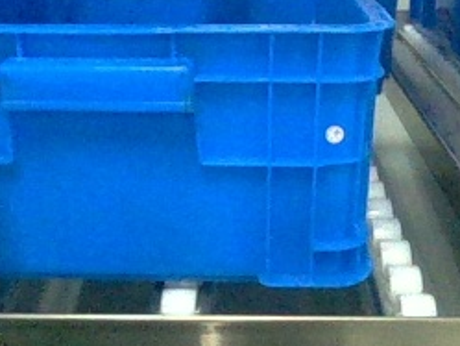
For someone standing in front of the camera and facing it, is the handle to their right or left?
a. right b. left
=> a
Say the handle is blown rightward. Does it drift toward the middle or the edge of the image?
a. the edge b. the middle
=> b
